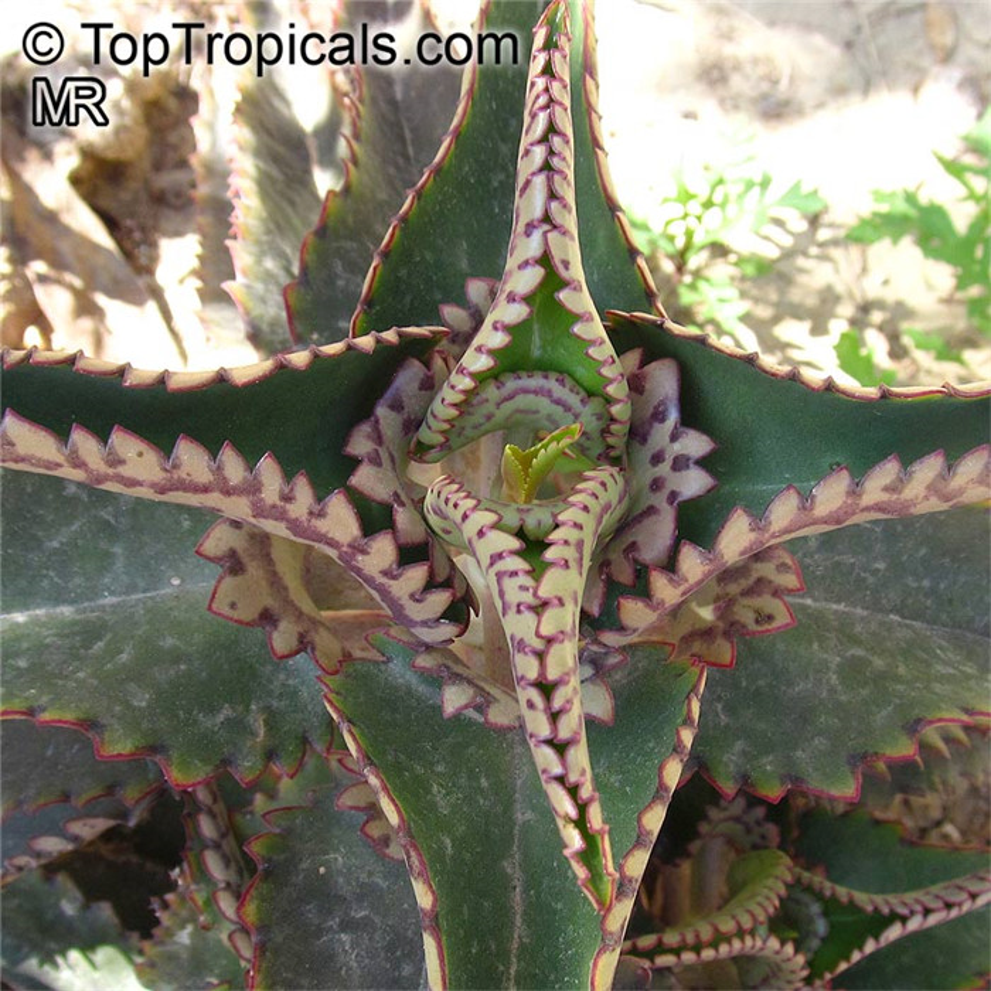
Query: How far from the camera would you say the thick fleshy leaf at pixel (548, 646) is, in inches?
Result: It's about 9.0 in away.
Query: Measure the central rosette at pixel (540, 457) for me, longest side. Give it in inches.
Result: It's 5.8 in long.
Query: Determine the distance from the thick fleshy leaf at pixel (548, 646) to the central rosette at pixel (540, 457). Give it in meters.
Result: Just about 0.052 m.
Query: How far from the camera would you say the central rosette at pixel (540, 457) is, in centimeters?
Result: Around 27.3 cm.
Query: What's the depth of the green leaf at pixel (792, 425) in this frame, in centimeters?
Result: The depth is 27.1 cm.
